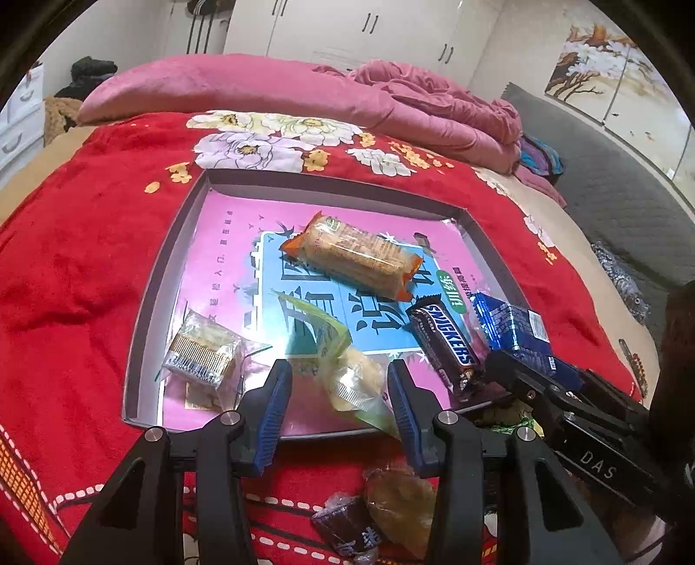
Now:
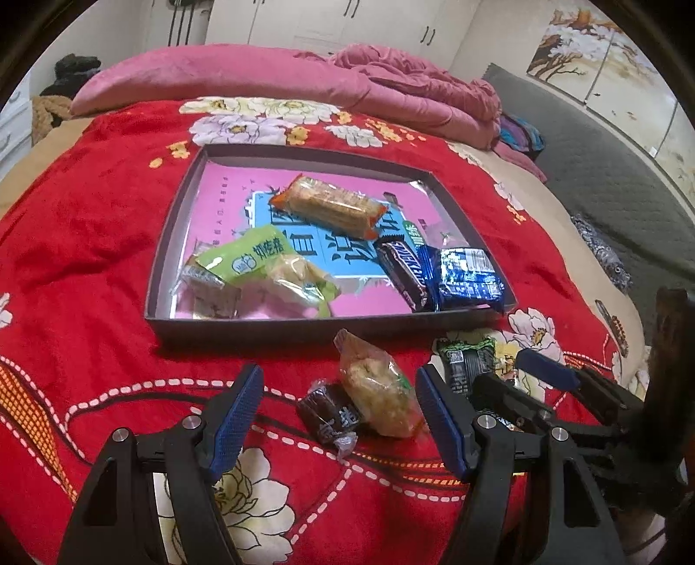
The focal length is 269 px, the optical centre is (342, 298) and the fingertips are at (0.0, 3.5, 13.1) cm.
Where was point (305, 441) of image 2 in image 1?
[321, 551]
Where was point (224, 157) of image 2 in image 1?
[229, 186]
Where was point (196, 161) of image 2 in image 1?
[195, 189]
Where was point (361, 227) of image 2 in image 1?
[392, 285]
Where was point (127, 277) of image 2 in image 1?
[108, 338]
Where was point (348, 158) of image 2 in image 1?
[373, 190]
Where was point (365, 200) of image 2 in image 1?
[396, 250]
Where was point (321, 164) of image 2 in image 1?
[343, 197]
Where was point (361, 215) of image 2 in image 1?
[393, 272]
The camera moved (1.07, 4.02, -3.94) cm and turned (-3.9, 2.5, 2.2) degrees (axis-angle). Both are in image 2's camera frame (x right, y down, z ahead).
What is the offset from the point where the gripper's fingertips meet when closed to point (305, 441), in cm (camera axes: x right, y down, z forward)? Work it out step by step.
Match in image 1: (321, 551)
Lens distortion: too large to triangulate
Estimated depth ≈ 13.6 cm
Right of the camera ≈ -2.1 cm
Down from the camera ≈ 8.1 cm
From the fingertips = (right, down, depth) − fingertips = (-2.1, 8.1, 13.6) − (0.0, 3.5, 13.1) = (-2.1, 4.6, 0.5) cm
Is that point where the fingertips would close? no
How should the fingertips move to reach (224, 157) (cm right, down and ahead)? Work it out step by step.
Match in image 1: (229, 186)
Lens distortion: too large to triangulate
Estimated depth ≈ 25.4 cm
Right of the camera ≈ -13.5 cm
Down from the camera ≈ -16.0 cm
From the fingertips = (right, down, depth) − fingertips = (-13.5, -16.0, 25.4) − (0.0, 3.5, 13.1) = (-13.5, -19.5, 12.3) cm
Is that point where the fingertips would close? no
